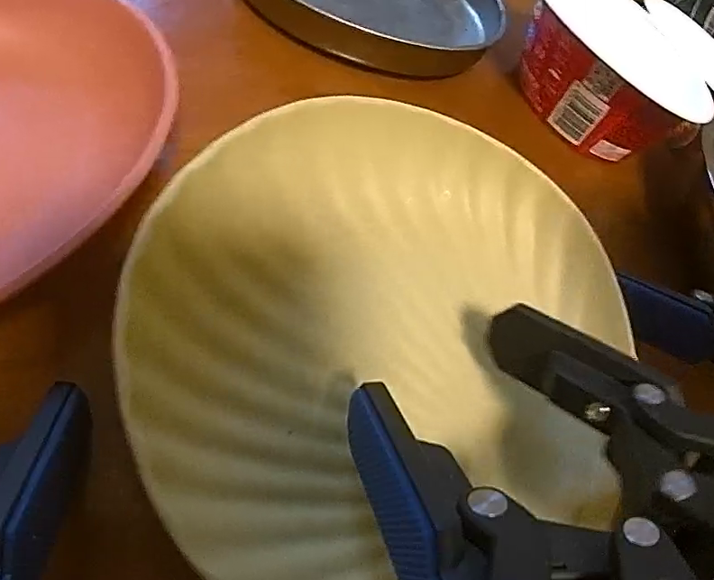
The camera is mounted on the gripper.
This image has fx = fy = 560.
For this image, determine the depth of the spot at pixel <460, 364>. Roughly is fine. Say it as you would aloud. Six inches.
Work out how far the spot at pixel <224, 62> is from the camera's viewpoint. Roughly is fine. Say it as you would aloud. Eight inches.
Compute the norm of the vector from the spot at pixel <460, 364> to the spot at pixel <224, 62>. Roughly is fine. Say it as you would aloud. Five inches.
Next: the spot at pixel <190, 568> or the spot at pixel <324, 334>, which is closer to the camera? The spot at pixel <190, 568>.
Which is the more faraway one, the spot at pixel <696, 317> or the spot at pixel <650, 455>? The spot at pixel <696, 317>.
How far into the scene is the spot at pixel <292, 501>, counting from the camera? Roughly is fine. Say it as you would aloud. Five inches.
